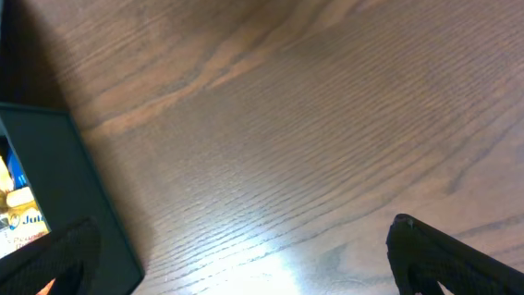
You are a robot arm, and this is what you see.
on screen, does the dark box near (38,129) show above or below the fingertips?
The dark box near (38,129) appears above the fingertips in the picture.

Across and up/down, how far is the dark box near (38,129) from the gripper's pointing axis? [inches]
It's 6.7 in left and 1.3 in down in the gripper's frame.

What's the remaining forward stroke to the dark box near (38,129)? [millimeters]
Approx. 153 mm.

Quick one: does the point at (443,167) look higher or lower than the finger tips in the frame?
In the frame, the point at (443,167) appears higher than the finger tips.

